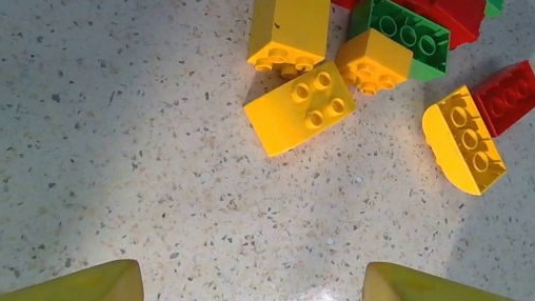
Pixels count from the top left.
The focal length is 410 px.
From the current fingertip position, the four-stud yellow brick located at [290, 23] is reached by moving 1.8 cm right, 2.8 cm up and 14.2 cm forward.
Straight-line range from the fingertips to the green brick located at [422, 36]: 22.2 cm.
